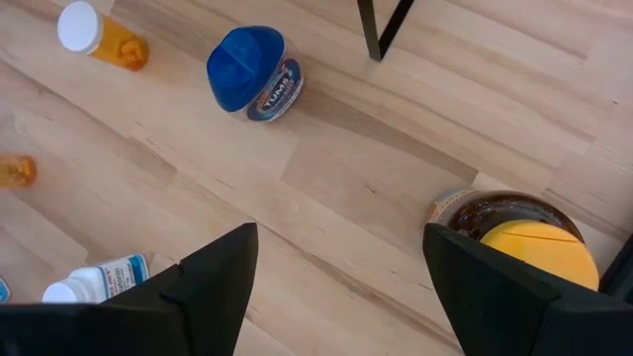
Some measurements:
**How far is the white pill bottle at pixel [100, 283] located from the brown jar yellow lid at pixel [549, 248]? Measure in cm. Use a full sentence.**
Going straight from the white pill bottle at pixel [100, 283] to the brown jar yellow lid at pixel [549, 248] covers 34cm.

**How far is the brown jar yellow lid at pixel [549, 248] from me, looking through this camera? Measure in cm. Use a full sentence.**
The brown jar yellow lid at pixel [549, 248] is at a depth of 14cm.

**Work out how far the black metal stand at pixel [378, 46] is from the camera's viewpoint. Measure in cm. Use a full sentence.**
Along the camera's viewing axis, the black metal stand at pixel [378, 46] is 26cm out.

